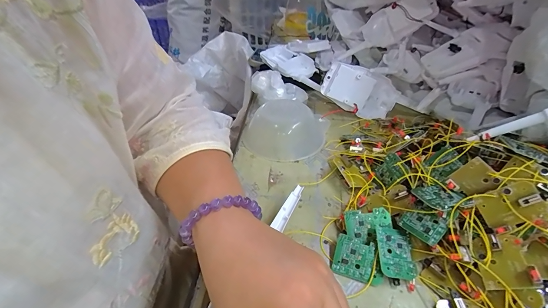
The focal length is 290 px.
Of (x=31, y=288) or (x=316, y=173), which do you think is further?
(x=316, y=173)

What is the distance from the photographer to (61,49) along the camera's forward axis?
0.629 ft

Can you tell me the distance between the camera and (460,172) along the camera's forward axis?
0.26m

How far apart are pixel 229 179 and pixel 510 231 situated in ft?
0.77

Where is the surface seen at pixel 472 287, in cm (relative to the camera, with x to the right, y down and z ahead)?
(15.8, 10.6, 22.8)

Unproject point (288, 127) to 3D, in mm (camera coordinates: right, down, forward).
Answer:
(19, -33, 362)

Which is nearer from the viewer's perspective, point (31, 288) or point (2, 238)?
point (2, 238)

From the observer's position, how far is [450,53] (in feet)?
1.38

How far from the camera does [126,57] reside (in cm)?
24.0

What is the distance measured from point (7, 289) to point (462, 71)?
0.50 m

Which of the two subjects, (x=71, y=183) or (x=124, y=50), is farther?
(x=124, y=50)

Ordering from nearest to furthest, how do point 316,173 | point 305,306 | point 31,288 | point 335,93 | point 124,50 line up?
point 305,306 → point 31,288 → point 124,50 → point 316,173 → point 335,93

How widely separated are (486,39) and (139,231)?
1.535ft

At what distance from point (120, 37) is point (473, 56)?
41.3 cm

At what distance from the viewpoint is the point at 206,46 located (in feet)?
2.35

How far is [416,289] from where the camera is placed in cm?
23.7

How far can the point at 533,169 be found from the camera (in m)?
0.24

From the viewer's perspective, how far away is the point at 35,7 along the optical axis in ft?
0.56

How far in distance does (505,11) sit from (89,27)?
19.78 inches

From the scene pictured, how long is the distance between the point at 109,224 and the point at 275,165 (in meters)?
0.19

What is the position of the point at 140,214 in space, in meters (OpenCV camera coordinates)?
(-0.117, 0.053, 0.250)

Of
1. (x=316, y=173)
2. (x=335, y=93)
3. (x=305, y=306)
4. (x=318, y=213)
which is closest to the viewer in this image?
(x=305, y=306)

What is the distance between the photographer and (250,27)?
3.781ft
